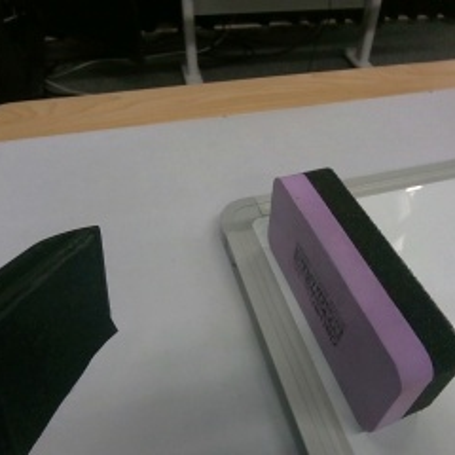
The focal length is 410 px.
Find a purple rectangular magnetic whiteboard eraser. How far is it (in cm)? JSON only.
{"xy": [387, 336], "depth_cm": 13.7}
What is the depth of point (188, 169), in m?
0.286
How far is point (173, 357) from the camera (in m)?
0.191
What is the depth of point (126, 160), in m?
0.290
